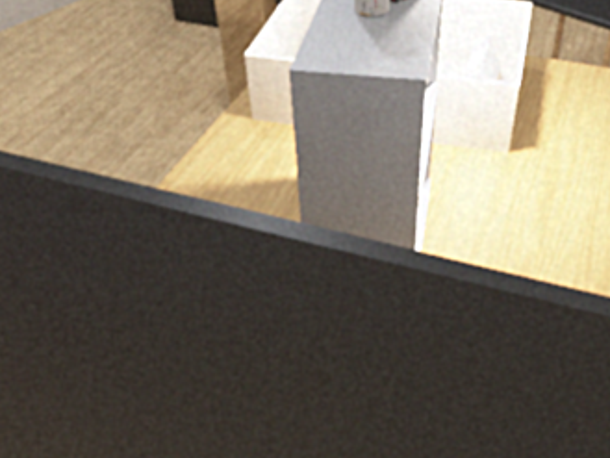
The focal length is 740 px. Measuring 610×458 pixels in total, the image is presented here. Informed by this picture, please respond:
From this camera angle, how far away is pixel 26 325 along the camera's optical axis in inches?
34.18

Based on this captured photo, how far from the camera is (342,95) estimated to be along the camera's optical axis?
1.007m

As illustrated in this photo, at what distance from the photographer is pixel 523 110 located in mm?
1748

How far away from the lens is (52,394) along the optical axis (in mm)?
962

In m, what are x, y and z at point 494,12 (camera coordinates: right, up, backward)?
(0.473, 0.542, -1.830)

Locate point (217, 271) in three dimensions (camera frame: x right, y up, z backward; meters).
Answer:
(-0.076, -0.038, -0.661)

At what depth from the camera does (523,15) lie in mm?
1813

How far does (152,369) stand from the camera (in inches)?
32.33

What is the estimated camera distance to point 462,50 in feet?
6.311

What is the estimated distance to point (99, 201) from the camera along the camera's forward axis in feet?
2.176

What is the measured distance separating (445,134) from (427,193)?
0.658 ft

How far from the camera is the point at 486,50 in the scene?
1710mm

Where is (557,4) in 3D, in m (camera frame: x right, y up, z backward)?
(0.931, 0.827, -2.688)

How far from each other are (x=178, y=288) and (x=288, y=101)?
1.069 meters
